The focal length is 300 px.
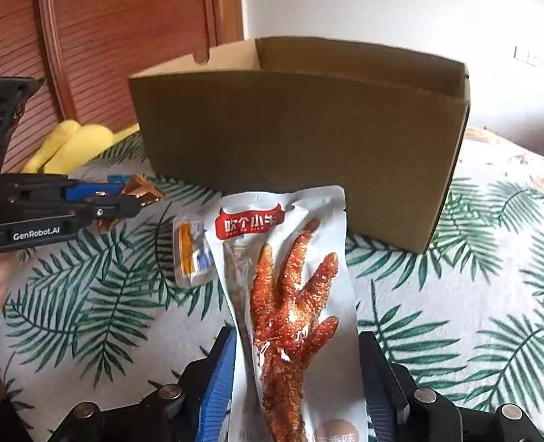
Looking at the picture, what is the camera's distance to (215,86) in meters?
0.211

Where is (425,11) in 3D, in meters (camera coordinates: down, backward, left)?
(-1.295, -1.315, -0.861)

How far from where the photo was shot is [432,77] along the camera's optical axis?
304 mm

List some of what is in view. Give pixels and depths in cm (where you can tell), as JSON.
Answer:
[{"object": "wooden door", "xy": [83, 29]}, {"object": "long chicken-foot snack pack", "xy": [295, 339], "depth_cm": 11.3}, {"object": "leaf-print cloth", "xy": [477, 324], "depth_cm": 15.6}]

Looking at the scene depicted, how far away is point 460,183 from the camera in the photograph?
281 mm

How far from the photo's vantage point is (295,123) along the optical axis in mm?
197

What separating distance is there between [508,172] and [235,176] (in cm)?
99.0

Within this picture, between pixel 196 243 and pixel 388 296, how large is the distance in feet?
0.465

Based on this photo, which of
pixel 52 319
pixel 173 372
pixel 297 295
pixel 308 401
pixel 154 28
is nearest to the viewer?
pixel 308 401

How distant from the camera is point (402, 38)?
1.505 metres

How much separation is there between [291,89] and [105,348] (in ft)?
0.682

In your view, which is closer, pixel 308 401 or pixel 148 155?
pixel 308 401

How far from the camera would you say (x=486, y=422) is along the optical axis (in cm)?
5.3

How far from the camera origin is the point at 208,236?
156 millimetres

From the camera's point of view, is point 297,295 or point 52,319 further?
point 52,319

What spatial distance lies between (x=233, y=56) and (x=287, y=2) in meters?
1.842

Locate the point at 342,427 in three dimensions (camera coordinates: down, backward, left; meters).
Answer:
(0.076, -0.091, -0.025)

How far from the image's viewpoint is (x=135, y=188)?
234 mm
